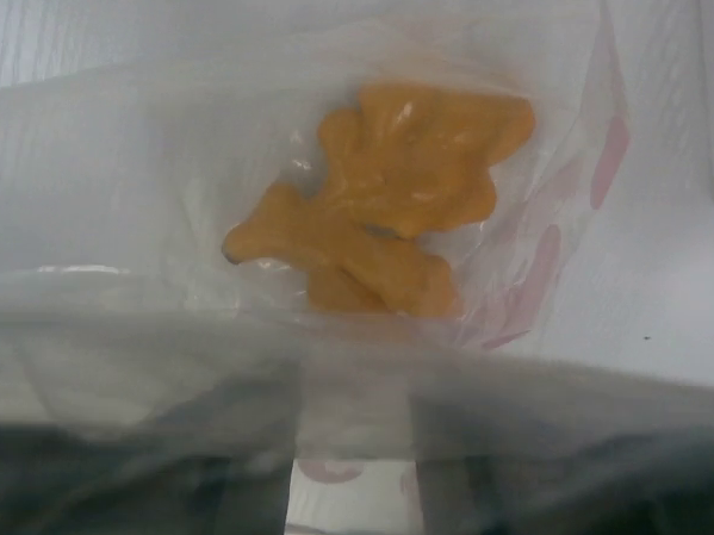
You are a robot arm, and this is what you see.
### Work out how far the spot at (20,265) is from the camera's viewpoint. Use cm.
About 20.4 cm.

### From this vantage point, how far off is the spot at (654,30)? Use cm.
About 19.9 cm.

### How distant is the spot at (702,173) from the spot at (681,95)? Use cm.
About 4.0 cm.

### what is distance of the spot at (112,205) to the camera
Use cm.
About 19.9 cm.

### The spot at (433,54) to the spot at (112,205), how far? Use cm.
About 14.9 cm.

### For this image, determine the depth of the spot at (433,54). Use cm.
About 19.3 cm.

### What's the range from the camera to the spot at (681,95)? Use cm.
About 20.8 cm.

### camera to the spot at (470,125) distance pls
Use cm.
About 18.7 cm.

